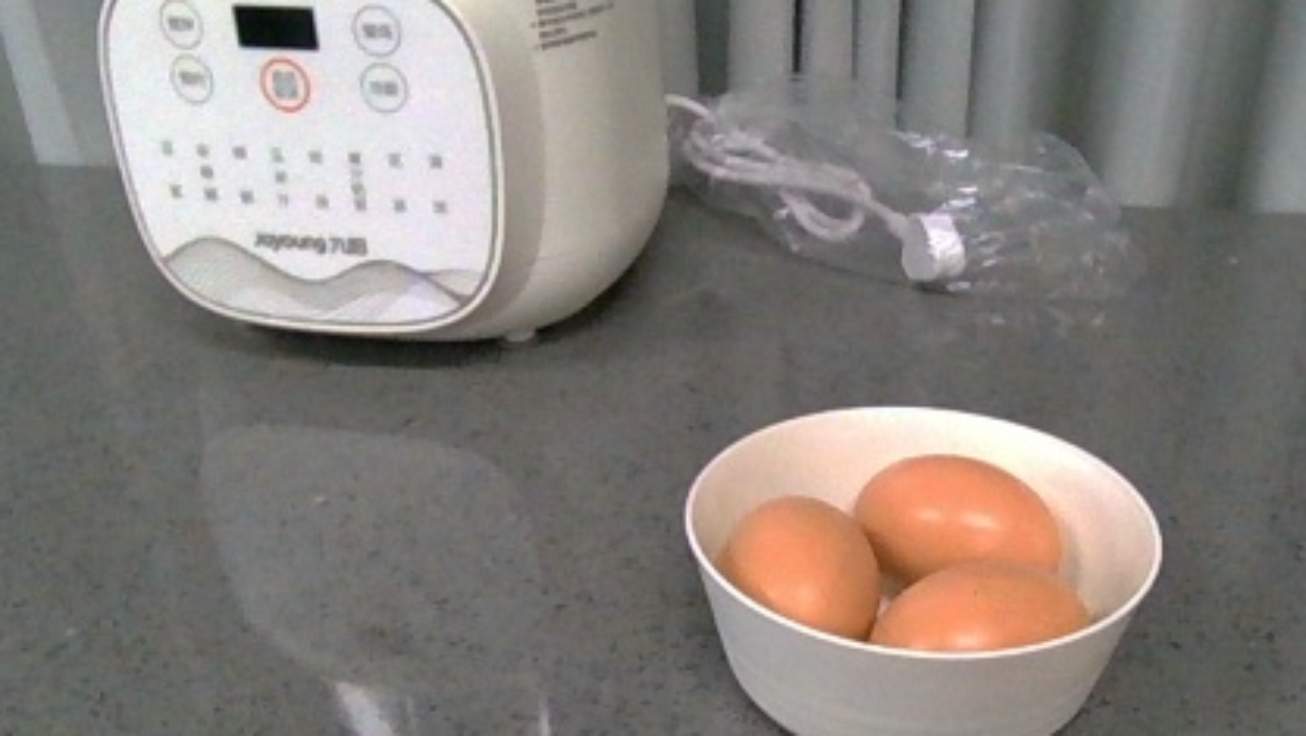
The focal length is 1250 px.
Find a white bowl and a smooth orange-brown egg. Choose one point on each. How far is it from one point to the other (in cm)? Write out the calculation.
White bowl: at (922, 712), depth ~ 28.0 cm
Smooth orange-brown egg: at (931, 512), depth ~ 33.4 cm
Difference in the image plane ~ 4.6 cm
Depth difference = 33.4 - 28.0 = 5.4 cm
Total distance = sqrt(difference in the image plane**2 + depth difference**2) = sqrt(4.6**2 + 5.4**2) = 7.1 cm
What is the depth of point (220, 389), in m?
0.484
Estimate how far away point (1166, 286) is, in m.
0.595
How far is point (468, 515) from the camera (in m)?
0.404
